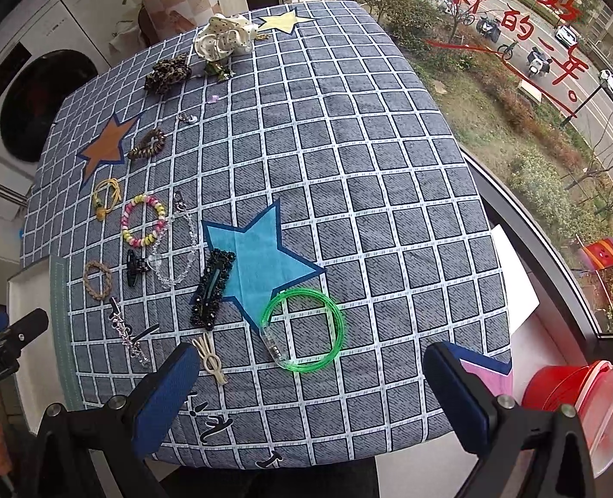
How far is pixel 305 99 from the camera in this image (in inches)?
12.04

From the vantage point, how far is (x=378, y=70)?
316mm

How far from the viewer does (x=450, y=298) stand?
23.5 cm

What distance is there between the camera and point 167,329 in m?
0.244

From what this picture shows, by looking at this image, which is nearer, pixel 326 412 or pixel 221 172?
pixel 326 412

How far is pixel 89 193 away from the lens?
300 millimetres

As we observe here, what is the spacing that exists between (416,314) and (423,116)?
247 millimetres

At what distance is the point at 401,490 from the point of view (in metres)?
0.479

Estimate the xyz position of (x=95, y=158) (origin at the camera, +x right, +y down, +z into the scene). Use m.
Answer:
(-0.346, -0.158, 0.316)

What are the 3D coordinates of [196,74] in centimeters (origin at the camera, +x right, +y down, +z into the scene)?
(-18.0, -29.2, 34.1)

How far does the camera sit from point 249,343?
23.7cm

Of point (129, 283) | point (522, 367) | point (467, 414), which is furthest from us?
point (522, 367)

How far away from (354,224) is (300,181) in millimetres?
73

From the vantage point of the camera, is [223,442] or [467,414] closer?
[467,414]

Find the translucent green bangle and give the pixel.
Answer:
[301, 328]

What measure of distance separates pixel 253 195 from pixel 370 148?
0.459 ft

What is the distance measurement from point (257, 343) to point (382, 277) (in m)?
0.134

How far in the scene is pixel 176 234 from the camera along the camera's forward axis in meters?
0.270
